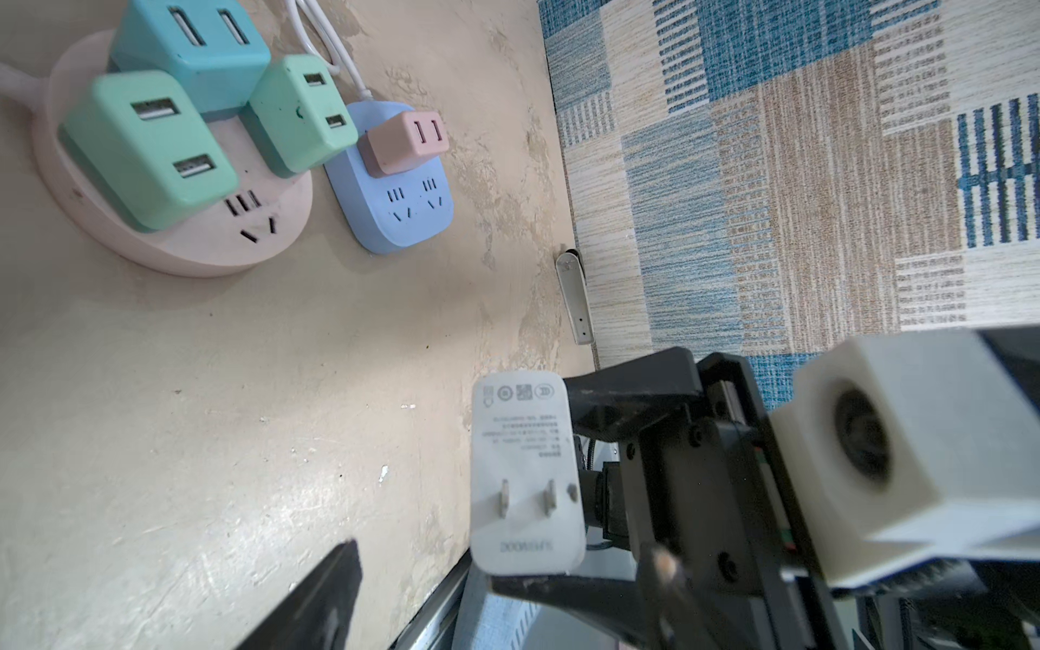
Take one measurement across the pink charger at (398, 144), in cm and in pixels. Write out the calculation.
Actual size: about 5.8 cm
Edge pixels: (364, 162), (443, 123)
Size in the image = sqrt((443 - 364)^2 + (162 - 123)^2) = 88 px
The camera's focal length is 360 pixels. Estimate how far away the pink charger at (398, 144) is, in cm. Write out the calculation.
Depth = focal length * actual size / size in the image = 360 * 5.8 / 88 = 23.7 cm
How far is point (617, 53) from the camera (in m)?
0.65
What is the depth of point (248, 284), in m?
0.21
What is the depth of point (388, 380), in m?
0.28
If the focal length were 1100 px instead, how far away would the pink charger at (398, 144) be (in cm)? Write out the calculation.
Depth = focal length * actual size / size in the image = 1100 * 5.8 / 88 = 72.5 cm
